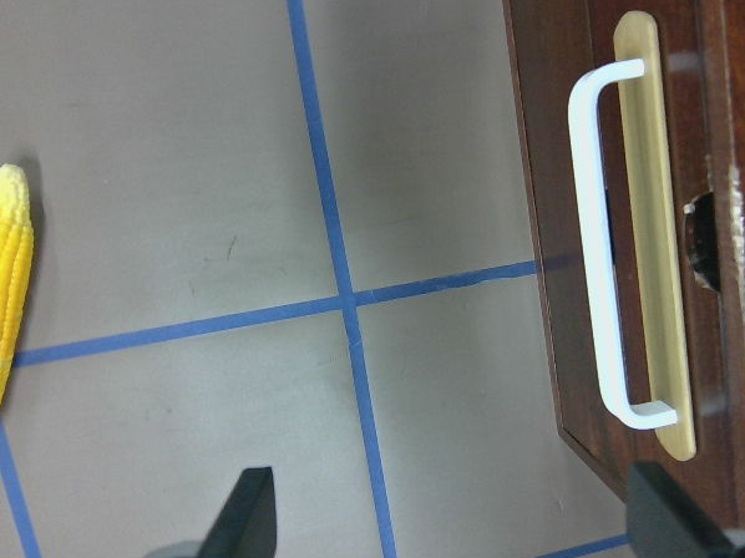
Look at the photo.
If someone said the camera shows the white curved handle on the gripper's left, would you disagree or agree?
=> disagree
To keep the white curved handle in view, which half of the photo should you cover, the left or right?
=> left
